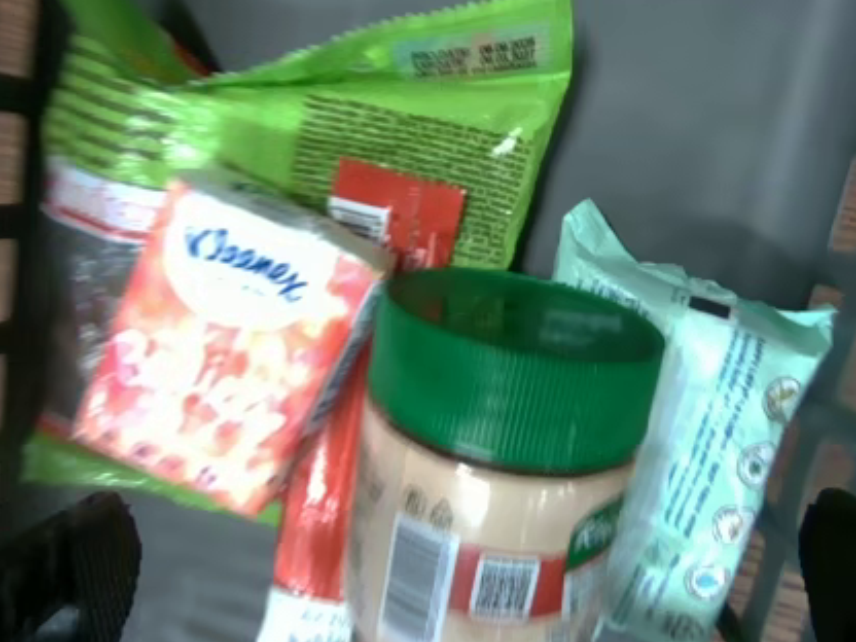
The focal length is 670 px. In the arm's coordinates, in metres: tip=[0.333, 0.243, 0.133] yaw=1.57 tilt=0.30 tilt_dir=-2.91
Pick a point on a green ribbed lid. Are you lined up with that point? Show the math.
Green ribbed lid: pixel (515, 361)
Spot straight below the gripper: (481, 435)
Offset right in the image ≈ 0.006 m
Offset up in the image ≈ 0.015 m
Image right, in the arm's axes = (cos(yaw), sin(yaw)) = (cos(1.57), sin(1.57)) = (0.001, 1.000)
Image up, in the arm's axes = (-sin(yaw), cos(yaw)) = (-1.000, 0.001)
Move = offset right × image right + offset up × image up = 0.006 × (0.001, 1.000) + 0.015 × (-1.000, 0.001) = (-0.015, 0.006) m
Target = tip + move = (0.333, 0.243) + (-0.015, 0.006) = (0.318, 0.249) m
Length of the move = √((-0.015)² + 0.006²) = 0.016 m
Lined up (within 0.02 m)? 0.016 < 0.02, so yes
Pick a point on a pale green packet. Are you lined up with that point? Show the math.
Pale green packet: pixel (743, 357)
Spot straight below the gripper: (481, 435)
Offset right in the image ≈ 0.065 m
Offset up in the image ≈ 0.004 m
Image right, in the arm's axes = (cos(yaw), sin(yaw)) = (cos(1.57), sin(1.57)) = (0.001, 1.000)
Image up, in the arm's axes = (-sin(yaw), cos(yaw)) = (-1.000, 0.001)
Move = offset right × image right + offset up × image up = 0.065 × (0.001, 1.000) + 0.004 × (-1.000, 0.001) = (-0.004, 0.065) m
Target = tip + move = (0.333, 0.243) + (-0.004, 0.065) = (0.329, 0.308) m
Length of the move = √((-0.004)² + 0.065²) = 0.065 m
Lined up (within 0.02 m)? 0.065 ≥ 0.02, so no
